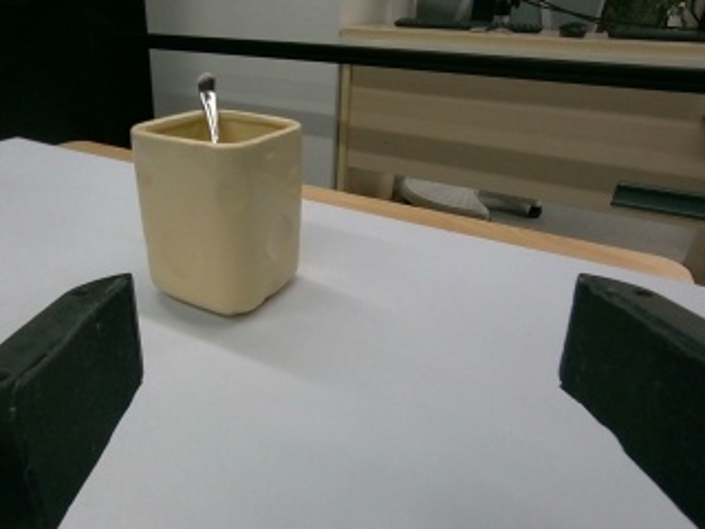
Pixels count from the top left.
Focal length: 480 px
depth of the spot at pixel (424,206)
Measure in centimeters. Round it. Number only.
197

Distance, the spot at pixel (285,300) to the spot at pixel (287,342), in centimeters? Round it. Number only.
5

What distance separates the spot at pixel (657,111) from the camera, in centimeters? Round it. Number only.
119

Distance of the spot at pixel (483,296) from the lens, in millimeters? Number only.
337

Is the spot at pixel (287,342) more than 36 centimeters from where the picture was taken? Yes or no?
No

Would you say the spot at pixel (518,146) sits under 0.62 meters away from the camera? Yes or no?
No

